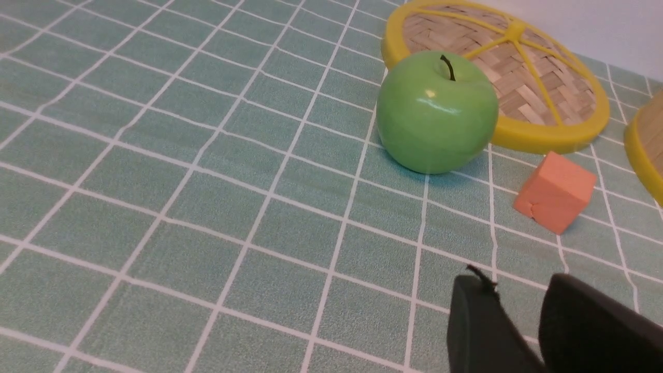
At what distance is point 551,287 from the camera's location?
0.113 meters

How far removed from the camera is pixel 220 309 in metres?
0.225

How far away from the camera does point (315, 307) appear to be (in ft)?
0.782

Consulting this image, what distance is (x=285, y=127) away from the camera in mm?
327

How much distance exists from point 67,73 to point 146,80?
0.048 meters

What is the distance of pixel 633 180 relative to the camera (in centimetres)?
39.5

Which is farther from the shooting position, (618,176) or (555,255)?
(618,176)

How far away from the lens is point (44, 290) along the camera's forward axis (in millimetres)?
210

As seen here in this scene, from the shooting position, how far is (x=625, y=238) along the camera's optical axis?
34.0cm

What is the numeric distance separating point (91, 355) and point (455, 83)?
241 millimetres

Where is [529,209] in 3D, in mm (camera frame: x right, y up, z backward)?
(134, -11, -323)

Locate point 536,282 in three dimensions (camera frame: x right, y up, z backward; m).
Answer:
(0.124, -0.055, -0.288)

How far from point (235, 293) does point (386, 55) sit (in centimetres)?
27.0

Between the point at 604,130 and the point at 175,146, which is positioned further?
the point at 604,130

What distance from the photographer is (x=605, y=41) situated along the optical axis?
1.726ft

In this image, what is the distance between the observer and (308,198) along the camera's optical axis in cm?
28.7

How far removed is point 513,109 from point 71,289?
33.0 cm

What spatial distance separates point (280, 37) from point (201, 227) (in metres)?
0.215

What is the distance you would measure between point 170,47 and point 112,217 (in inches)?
6.47

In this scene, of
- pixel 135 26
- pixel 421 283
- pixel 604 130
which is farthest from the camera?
pixel 604 130

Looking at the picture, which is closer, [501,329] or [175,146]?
[501,329]

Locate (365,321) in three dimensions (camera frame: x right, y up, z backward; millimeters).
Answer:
(16, -66, -240)

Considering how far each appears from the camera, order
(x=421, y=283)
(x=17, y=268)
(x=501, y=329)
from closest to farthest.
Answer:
(x=501, y=329), (x=17, y=268), (x=421, y=283)
